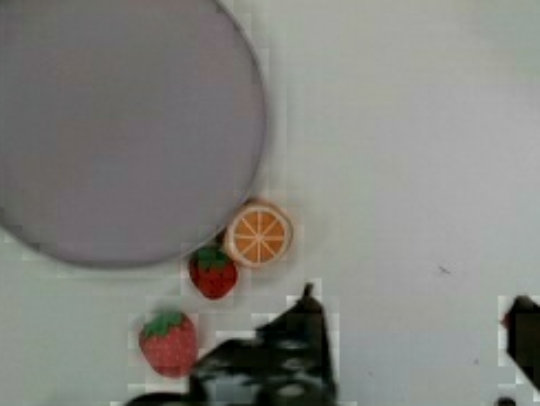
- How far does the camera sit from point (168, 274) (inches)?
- 21.8 in
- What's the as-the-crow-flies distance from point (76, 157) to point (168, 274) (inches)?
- 4.6 in
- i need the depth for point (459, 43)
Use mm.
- 559 mm
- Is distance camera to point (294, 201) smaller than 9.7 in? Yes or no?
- no
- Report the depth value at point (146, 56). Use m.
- 0.534 m
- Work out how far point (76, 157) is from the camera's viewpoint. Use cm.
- 53.8 cm
